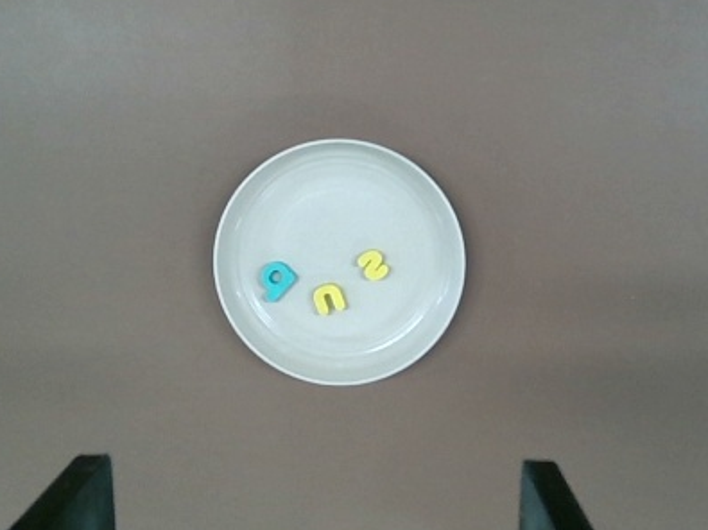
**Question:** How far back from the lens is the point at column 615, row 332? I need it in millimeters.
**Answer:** 569 mm

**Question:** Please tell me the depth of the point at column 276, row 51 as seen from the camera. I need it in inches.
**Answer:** 21.2 in

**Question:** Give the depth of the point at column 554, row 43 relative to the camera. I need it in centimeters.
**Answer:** 52.7 cm

